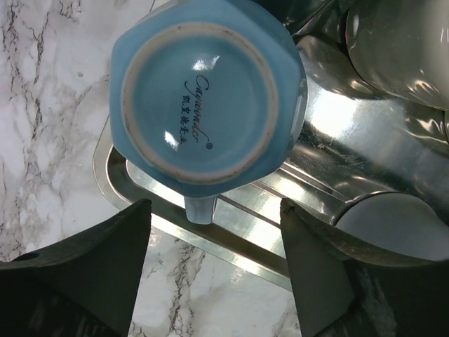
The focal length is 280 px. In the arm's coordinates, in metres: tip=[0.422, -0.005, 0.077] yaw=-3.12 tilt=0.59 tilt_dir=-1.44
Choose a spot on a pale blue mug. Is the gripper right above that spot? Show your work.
Pale blue mug: at (209, 86)
Going straight down, the gripper lands at: (215, 206)
Gap right in the picture ≈ 0.005 m (as if seen from straight overhead; perspective puts the point's pixel left of the landing spot)
Gap up in the picture ≈ 0.061 m
Picture right, in the arm's axes = (cos(yaw), sin(yaw)) = (cos(-3.12), sin(-3.12)) = (-1.000, -0.022)
Picture up, in the arm's axes = (-sin(yaw), cos(yaw)) = (0.022, -1.000)
Move = gap right × picture right + gap up × picture up = 0.005 × (-1.000, -0.022) + 0.061 × (0.022, -1.000) = (-0.004, -0.061) m
Goal = tip + move = (0.422, -0.005) + (-0.004, -0.061) = (0.418, -0.066) m
Length of the move = √((-0.004)² + (-0.061)²) = 0.061 m
Lined up (within 0.02 m)? 0.061 ≥ 0.02, so no
